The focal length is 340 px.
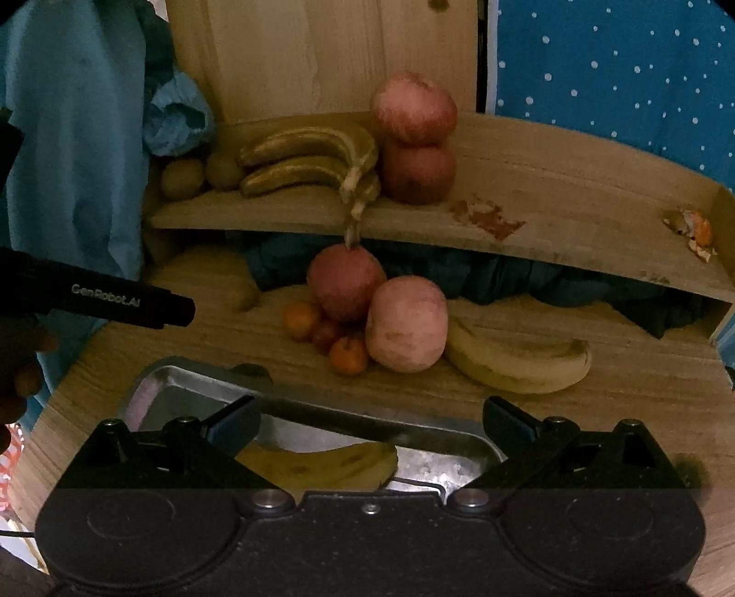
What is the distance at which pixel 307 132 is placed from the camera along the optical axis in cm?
28.0

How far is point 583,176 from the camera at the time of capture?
0.881 feet

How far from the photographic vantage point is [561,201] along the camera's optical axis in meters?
0.276

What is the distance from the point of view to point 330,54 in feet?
0.862

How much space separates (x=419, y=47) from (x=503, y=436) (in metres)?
0.311

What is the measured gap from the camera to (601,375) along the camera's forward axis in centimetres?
22.8

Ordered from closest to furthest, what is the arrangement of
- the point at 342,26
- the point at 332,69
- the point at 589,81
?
the point at 589,81 → the point at 342,26 → the point at 332,69

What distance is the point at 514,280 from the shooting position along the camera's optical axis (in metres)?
0.264

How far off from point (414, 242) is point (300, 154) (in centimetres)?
14.6

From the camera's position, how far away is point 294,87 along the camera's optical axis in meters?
0.297

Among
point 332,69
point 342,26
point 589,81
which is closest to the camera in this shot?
point 589,81

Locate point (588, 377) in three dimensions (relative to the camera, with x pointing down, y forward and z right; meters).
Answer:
(0.048, 0.228, 0.168)

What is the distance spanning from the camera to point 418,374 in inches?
9.74

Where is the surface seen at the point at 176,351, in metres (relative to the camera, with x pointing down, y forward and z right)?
(0.031, 0.275, -0.181)

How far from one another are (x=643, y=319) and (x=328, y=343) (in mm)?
288

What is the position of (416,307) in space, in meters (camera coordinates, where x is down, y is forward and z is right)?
(-0.005, 0.212, 0.027)

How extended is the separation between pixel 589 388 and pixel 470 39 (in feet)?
1.012

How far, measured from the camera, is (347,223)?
0.253 metres

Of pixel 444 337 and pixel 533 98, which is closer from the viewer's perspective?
pixel 444 337

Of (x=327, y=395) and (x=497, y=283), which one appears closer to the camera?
(x=327, y=395)

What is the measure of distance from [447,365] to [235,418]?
18.0cm

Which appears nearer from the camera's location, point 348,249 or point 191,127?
point 348,249

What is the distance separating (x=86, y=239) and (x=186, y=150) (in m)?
0.150
